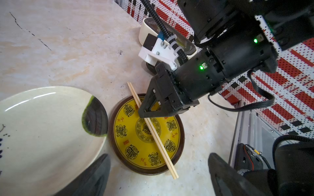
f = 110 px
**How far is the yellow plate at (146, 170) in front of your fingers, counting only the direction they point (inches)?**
1.9 inches

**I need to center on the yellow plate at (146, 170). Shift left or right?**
left

